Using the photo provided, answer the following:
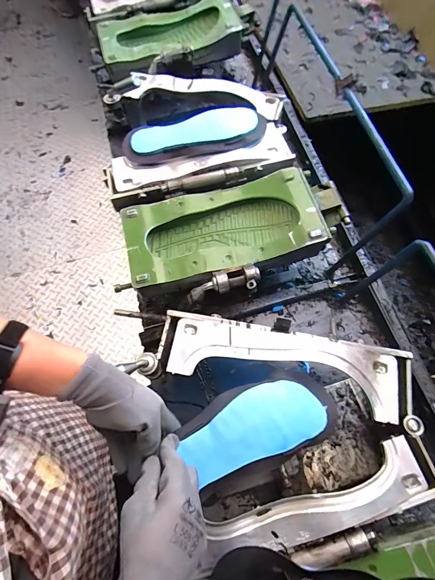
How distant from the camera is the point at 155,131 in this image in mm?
621

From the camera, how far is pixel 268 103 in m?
0.70

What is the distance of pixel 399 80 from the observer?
3.100 ft

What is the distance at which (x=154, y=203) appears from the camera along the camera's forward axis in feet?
1.99

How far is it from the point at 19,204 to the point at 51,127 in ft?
1.61

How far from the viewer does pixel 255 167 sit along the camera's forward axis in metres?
0.63

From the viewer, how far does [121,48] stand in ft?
2.45

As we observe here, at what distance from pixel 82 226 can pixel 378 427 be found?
4.804 feet

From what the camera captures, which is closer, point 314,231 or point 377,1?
point 314,231

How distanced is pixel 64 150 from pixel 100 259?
0.71 m

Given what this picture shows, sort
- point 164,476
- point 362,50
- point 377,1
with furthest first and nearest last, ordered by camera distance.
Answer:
point 377,1 → point 362,50 → point 164,476

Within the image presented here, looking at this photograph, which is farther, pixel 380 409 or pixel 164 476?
pixel 380 409

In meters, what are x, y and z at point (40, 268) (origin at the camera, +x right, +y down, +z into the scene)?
(-0.818, -0.102, 1.477)

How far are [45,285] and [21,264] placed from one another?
17.5cm

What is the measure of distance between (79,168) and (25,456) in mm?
1630

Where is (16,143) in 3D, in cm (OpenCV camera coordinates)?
(-116.5, -85.0, 184.8)

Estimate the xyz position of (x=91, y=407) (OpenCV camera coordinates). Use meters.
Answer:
(-0.147, 0.137, 0.372)

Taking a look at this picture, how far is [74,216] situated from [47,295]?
0.42 meters

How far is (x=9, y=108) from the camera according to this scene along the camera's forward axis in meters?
1.83

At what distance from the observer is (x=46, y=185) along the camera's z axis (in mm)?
1654

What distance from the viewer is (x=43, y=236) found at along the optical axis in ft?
5.06

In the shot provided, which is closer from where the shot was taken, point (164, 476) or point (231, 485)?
point (164, 476)

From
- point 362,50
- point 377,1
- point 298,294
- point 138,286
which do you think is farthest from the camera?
point 377,1
